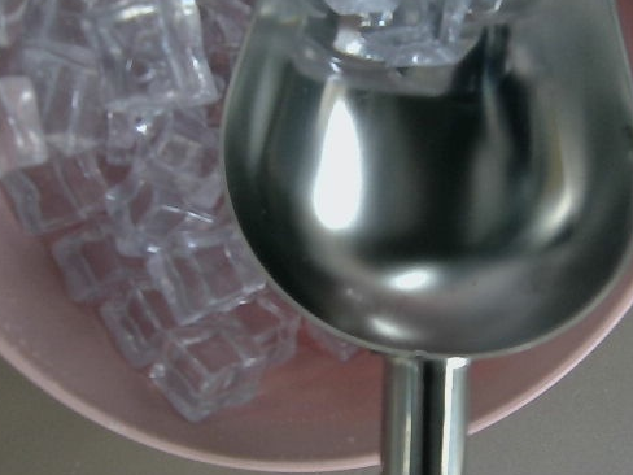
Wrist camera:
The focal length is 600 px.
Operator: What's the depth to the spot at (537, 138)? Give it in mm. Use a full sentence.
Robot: The distance between the lens and the spot at (537, 138) is 121 mm.
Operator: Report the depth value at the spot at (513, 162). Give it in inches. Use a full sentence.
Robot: The camera is separated from the spot at (513, 162) by 4.7 in.
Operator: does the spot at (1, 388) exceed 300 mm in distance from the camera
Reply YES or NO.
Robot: NO
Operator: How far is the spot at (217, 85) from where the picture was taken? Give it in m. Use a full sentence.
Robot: From the lens, the spot at (217, 85) is about 0.167 m away.
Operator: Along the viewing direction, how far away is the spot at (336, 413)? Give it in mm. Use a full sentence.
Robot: The spot at (336, 413) lies at roughly 183 mm from the camera.
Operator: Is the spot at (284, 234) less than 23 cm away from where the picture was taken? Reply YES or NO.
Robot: YES
